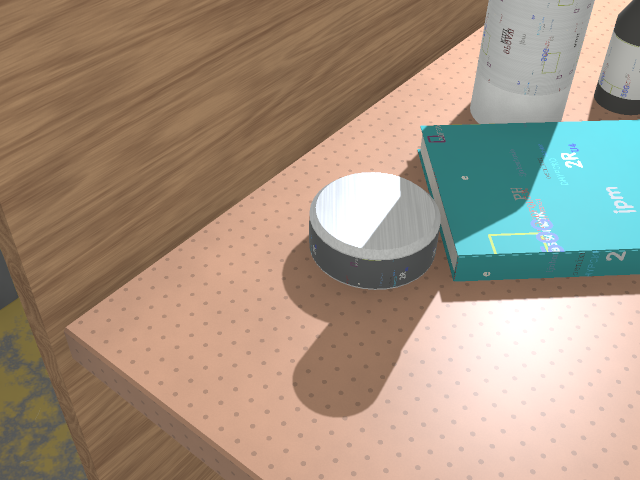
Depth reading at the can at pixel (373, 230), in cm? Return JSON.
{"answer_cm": 47.1}
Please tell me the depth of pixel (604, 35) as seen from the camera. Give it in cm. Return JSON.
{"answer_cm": 73.7}
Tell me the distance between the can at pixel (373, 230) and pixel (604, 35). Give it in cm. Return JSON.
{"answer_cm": 41.0}
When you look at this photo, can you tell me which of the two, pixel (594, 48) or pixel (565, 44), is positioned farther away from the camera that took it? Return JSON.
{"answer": "pixel (594, 48)"}
